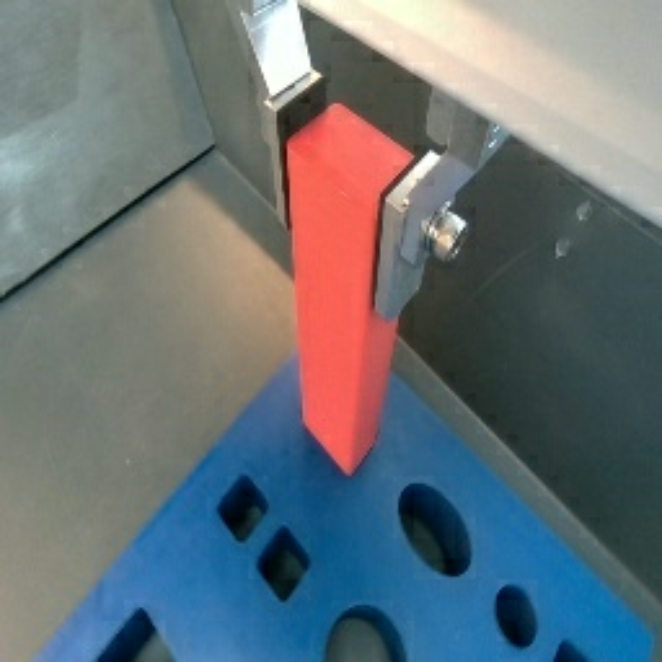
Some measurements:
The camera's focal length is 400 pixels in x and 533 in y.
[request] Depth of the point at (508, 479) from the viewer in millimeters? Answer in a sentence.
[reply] From where the picture was taken, the point at (508, 479) is about 290 mm away.
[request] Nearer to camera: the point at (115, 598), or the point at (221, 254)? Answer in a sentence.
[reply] Looking at the point at (115, 598) and the point at (221, 254), what sits nearer the lens is the point at (115, 598).
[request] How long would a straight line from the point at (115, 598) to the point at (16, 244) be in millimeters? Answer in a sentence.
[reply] The 3D distance between the point at (115, 598) and the point at (16, 244) comes to 258 mm.
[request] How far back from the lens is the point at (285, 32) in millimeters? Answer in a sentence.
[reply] Relative to the camera, the point at (285, 32) sits at a depth of 118 mm.
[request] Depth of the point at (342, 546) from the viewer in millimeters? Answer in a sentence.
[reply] From the viewpoint of this photo, the point at (342, 546) is 220 mm away.
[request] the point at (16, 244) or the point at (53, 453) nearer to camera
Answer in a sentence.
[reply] Comparing the point at (16, 244) and the point at (53, 453), the smaller distance from the camera belongs to the point at (53, 453).
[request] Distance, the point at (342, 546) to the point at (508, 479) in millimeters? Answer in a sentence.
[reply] The straight-line distance between the point at (342, 546) and the point at (508, 479) is 141 mm.
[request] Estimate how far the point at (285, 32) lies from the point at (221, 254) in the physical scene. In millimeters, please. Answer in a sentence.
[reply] In the real scene, the point at (221, 254) and the point at (285, 32) are separated by 262 mm, point to point.
